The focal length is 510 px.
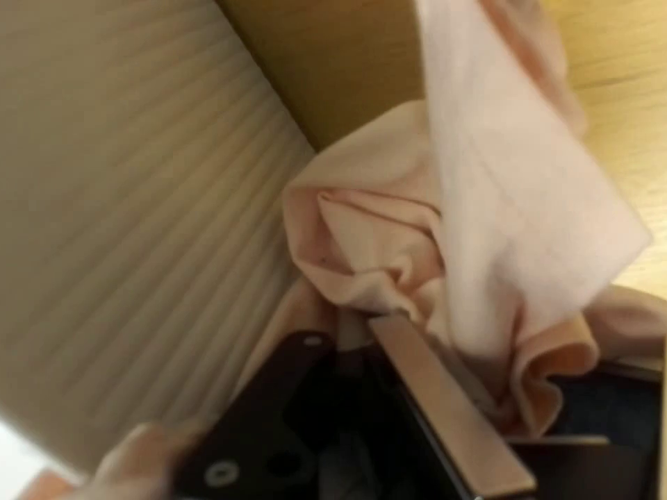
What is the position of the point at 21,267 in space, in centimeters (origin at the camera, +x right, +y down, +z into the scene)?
(-5.2, 0.3, 9.1)

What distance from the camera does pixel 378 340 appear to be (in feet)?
0.380

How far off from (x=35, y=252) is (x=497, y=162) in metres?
0.092

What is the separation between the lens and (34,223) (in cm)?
9.5

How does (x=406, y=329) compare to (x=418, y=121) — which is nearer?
(x=406, y=329)

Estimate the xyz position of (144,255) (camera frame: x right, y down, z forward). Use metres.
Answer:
(-0.040, 0.001, 0.113)

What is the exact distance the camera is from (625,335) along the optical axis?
4.42 inches

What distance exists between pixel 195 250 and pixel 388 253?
0.050 meters

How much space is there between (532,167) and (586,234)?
0.061ft

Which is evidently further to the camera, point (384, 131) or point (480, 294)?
point (384, 131)

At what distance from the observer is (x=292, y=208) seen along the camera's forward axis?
0.149 metres

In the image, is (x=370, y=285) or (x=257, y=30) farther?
(x=257, y=30)

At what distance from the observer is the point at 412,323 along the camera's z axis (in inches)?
4.82

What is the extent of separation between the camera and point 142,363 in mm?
103

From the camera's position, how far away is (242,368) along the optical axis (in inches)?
4.97

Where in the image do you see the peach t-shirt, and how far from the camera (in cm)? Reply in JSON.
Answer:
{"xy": [519, 187], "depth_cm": 11.0}

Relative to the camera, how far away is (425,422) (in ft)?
0.286

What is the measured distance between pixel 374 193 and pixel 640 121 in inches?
3.92
